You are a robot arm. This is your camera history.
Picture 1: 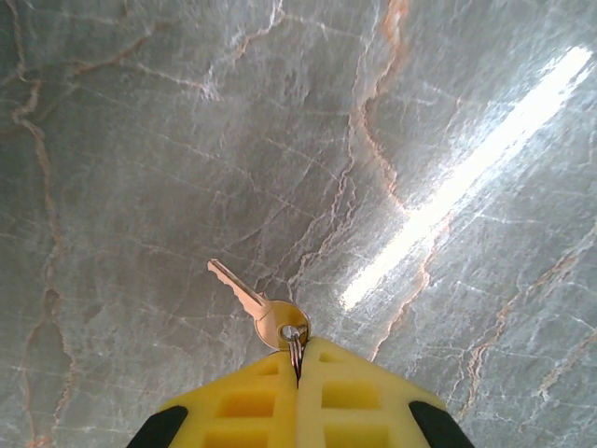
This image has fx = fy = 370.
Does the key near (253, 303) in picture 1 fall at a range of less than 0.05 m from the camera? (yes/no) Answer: no
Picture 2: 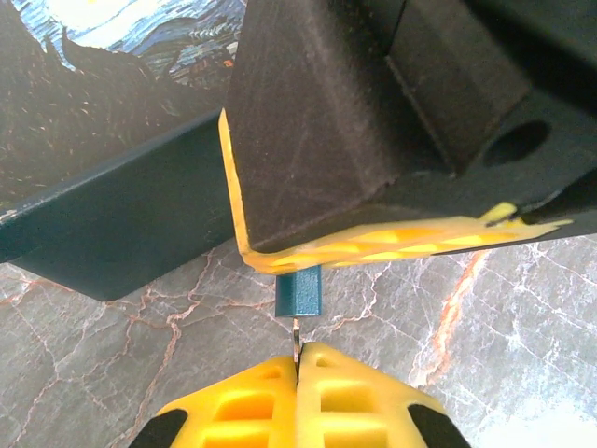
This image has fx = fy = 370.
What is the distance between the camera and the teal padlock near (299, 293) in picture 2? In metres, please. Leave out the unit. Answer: 0.088
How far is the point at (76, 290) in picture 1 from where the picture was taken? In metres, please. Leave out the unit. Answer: 0.120
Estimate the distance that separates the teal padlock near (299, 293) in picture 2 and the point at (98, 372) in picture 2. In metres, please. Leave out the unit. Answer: 0.099
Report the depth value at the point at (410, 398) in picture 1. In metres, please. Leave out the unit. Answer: 0.065
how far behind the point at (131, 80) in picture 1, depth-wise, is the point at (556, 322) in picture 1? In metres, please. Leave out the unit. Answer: 0.021
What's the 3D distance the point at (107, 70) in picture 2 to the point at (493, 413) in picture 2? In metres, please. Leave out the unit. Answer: 0.166
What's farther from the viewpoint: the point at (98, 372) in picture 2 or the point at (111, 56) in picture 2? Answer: point at (98, 372) in picture 2
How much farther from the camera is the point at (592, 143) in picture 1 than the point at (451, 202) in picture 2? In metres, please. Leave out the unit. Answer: 0.059
